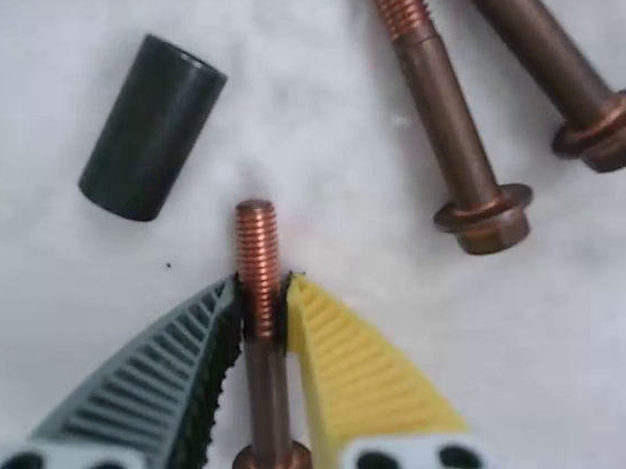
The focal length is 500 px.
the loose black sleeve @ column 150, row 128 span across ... 1.9 centimetres.
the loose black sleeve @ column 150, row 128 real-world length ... 3.6 centimetres.
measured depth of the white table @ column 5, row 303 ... 12.5 centimetres.
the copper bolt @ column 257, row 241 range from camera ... 11.4 centimetres.
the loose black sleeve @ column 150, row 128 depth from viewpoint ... 10.0 centimetres.
